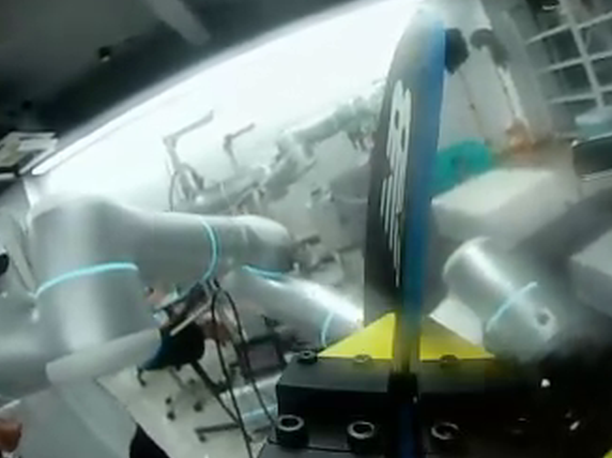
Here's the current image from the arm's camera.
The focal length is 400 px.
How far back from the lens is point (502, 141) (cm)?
~421.3 cm.
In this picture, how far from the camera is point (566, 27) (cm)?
~324.1 cm.
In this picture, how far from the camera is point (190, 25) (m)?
~3.813 m.
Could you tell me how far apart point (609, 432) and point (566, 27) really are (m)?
~4.528 m.
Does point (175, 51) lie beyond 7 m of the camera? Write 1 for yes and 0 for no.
0
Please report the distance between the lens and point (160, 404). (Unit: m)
~2.732 m.
